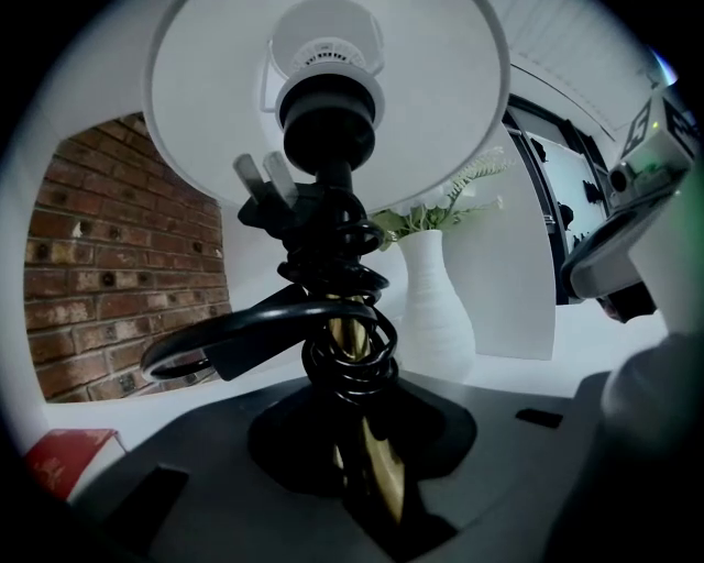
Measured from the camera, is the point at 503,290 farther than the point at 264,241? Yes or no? no
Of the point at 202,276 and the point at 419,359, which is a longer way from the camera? Comparing how far the point at 202,276 and the point at 419,359 are from the camera, the farther is the point at 202,276.
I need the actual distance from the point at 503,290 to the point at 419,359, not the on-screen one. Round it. A straight line from the point at 503,290 to the point at 419,359 would be 16 cm long.
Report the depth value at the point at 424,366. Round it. The scene depth at the point at 424,366 is 18 cm.
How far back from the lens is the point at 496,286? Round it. Relative to the camera, the point at 496,286 sits at a depth of 20 cm.
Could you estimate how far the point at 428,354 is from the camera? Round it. The point at 428,354 has a depth from the camera of 17 cm.
